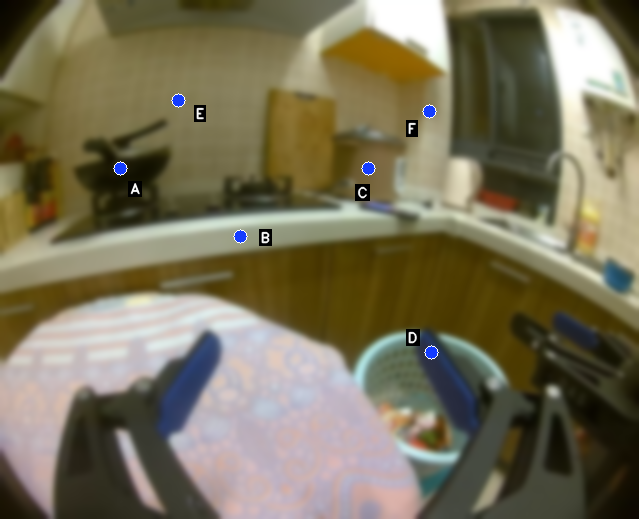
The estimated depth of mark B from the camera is 17 inches.
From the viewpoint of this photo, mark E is 26 inches away.
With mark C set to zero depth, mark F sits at 12 inches.
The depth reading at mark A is 15 inches.
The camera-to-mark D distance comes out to 4 inches.
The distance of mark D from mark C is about 28 inches.
